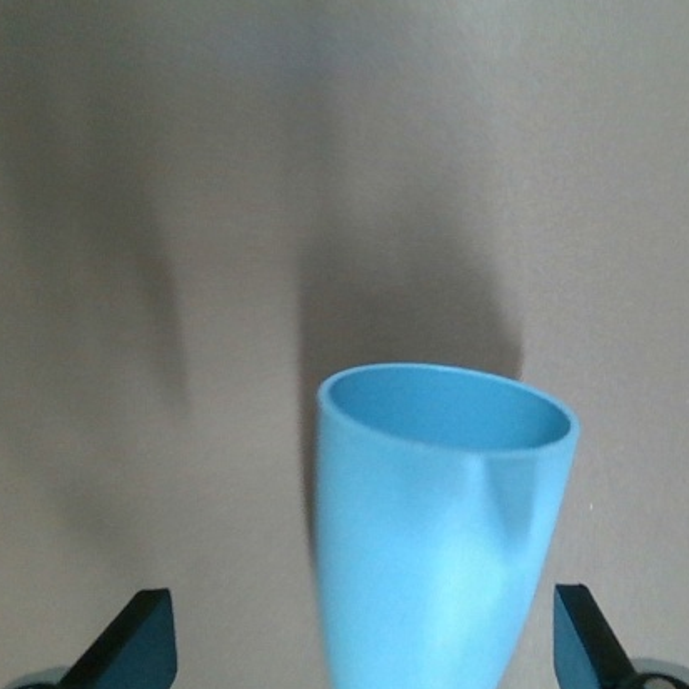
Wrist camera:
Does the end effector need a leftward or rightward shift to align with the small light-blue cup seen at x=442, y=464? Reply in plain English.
For alignment with the small light-blue cup seen at x=442, y=464, the direction of travel is right.

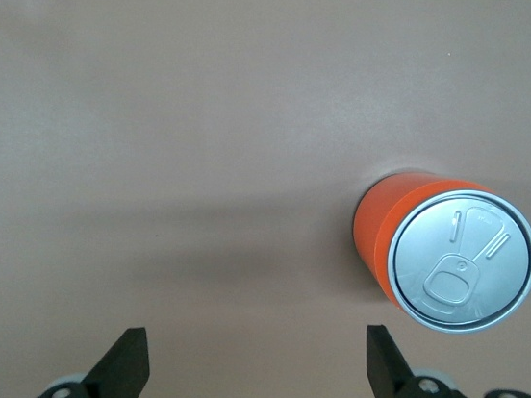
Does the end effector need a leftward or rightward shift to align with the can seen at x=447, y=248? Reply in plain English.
For alignment with the can seen at x=447, y=248, the direction of travel is right.

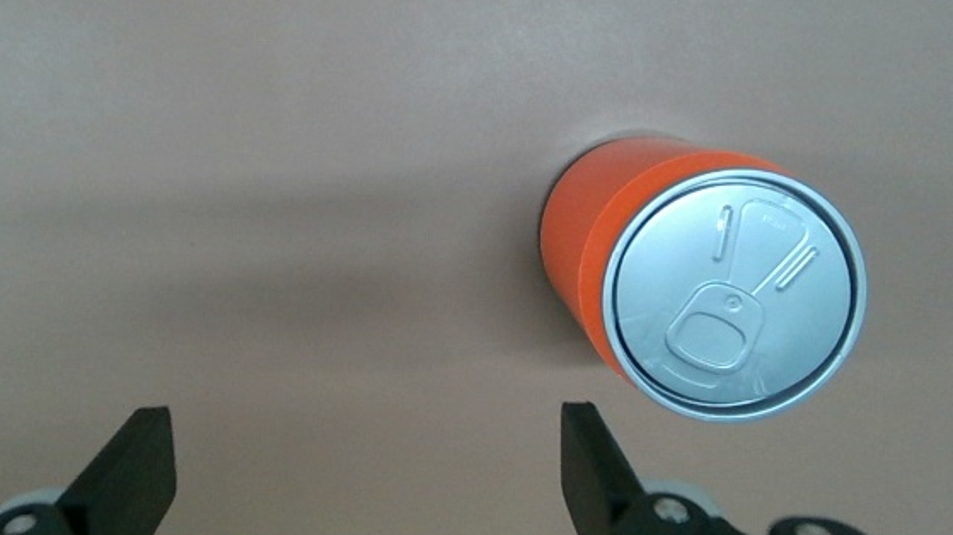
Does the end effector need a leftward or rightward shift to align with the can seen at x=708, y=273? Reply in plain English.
For alignment with the can seen at x=708, y=273, the direction of travel is right.

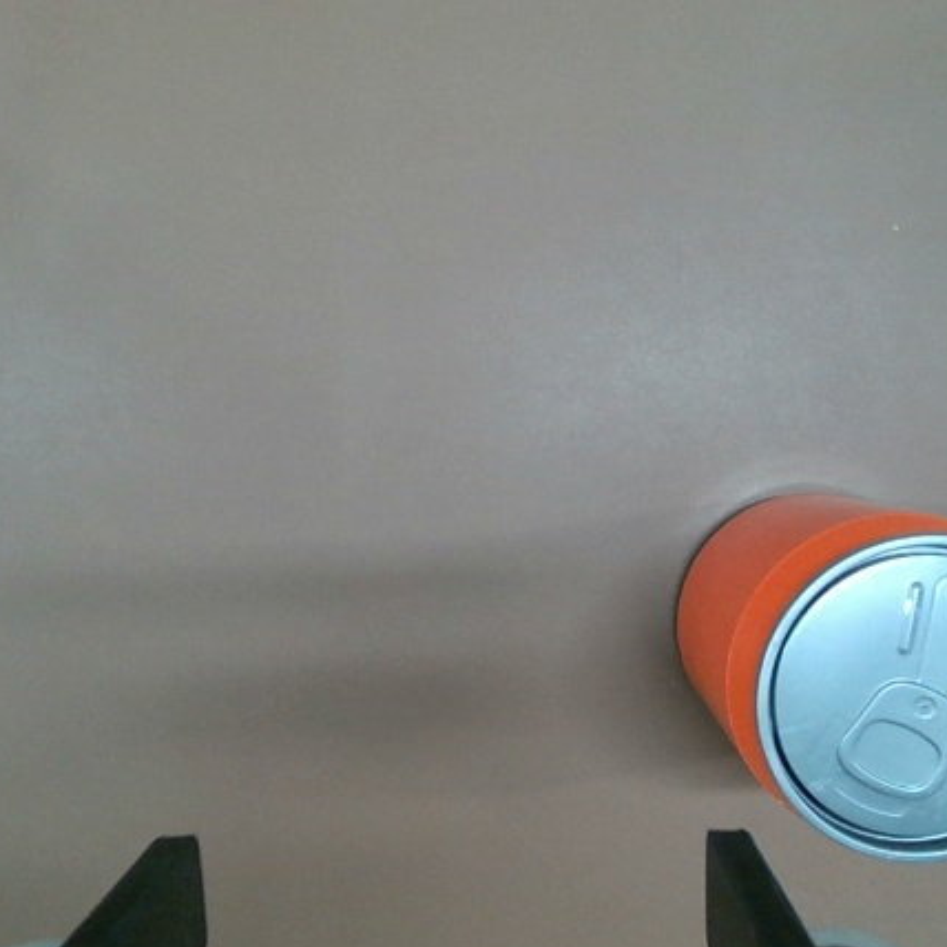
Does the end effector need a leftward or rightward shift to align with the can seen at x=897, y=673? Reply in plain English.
For alignment with the can seen at x=897, y=673, the direction of travel is right.

